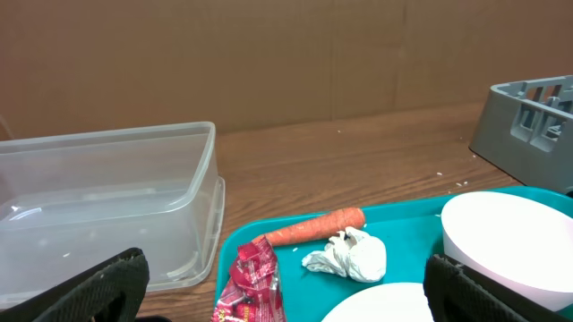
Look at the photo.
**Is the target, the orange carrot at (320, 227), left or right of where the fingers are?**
Right.

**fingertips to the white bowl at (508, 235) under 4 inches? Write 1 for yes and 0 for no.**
0

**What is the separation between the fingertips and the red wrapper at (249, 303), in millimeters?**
About 176 millimeters.

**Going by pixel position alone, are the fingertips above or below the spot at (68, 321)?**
Above.

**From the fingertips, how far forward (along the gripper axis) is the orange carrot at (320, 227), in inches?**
About 7.2 inches.

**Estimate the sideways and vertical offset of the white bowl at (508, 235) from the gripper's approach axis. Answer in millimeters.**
Right 199 millimeters / down 102 millimeters.

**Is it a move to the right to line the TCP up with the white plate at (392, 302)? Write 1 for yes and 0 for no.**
1

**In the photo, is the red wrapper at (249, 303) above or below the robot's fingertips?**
Below.

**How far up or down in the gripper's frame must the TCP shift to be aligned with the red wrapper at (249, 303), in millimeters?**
Down 144 millimeters.

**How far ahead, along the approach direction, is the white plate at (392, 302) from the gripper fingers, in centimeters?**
About 9.5 centimeters.

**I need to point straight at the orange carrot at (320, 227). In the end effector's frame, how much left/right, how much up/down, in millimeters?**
Right 37 millimeters / down 132 millimeters.

